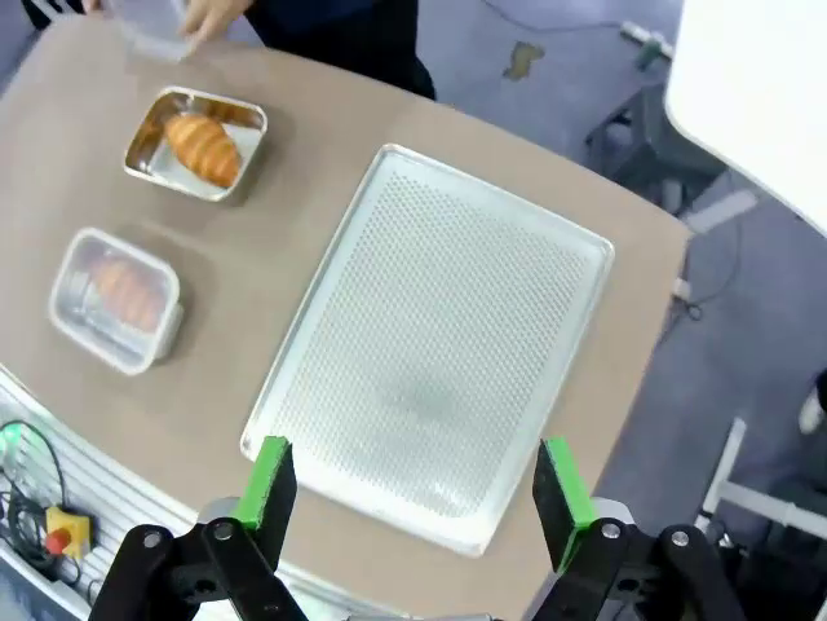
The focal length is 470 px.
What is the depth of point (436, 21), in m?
1.525
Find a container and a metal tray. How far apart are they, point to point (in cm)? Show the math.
Container: at (113, 300), depth ≈ 48.7 cm
Metal tray: at (429, 348), depth ≈ 52.3 cm
Offset in the image plane ≈ 38.7 cm
Depth offset = 52.3 − 48.7 = 3.6 cm
Straight-line distance = √(offset in the image plane² + depth offset²) = √(38.7² + 3.6²) = 38.9 cm
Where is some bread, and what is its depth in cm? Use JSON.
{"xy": [199, 141], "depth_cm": 50.2}
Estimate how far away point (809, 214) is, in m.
0.541
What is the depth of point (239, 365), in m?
0.522
